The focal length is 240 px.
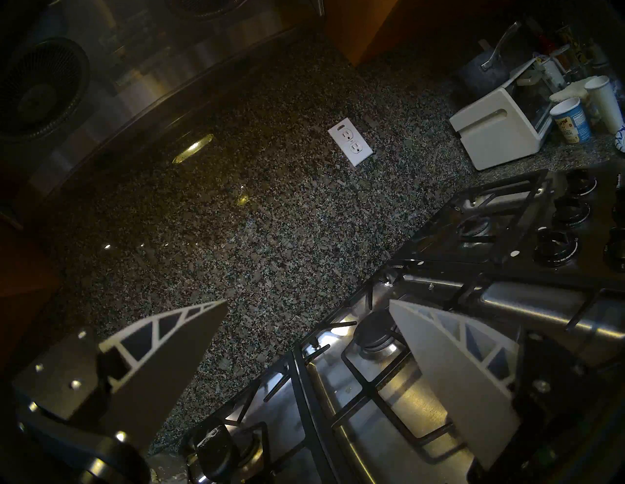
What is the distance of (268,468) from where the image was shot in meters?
0.240

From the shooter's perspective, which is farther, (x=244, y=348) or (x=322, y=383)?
(x=244, y=348)

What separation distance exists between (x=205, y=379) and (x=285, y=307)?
248 millimetres

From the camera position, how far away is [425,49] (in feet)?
2.124

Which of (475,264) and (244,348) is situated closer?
(475,264)

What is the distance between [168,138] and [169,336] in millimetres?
560

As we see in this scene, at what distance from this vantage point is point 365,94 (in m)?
0.598

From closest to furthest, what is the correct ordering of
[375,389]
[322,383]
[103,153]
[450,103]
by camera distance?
[375,389]
[322,383]
[103,153]
[450,103]

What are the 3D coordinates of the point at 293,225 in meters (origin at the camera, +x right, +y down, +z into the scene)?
(-0.034, -0.034, 0.554)

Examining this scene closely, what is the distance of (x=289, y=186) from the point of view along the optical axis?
0.553m

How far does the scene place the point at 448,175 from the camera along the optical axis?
0.649m

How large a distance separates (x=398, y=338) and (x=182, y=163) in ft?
1.780

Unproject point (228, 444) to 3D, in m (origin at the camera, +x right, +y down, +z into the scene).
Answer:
(-0.063, 0.162, 0.163)

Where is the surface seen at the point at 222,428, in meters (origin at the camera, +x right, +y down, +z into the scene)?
(-0.076, 0.166, 0.184)

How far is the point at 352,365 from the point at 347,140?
50.2 cm

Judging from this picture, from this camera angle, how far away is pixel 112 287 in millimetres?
464

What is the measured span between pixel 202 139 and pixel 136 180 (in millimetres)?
172

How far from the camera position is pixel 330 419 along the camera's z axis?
0.259 meters

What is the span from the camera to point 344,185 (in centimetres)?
58.2

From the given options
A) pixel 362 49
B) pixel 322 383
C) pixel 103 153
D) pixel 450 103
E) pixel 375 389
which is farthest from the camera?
pixel 450 103

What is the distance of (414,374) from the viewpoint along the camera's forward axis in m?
0.273

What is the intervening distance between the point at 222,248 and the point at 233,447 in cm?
40.7

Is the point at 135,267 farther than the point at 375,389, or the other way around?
the point at 135,267
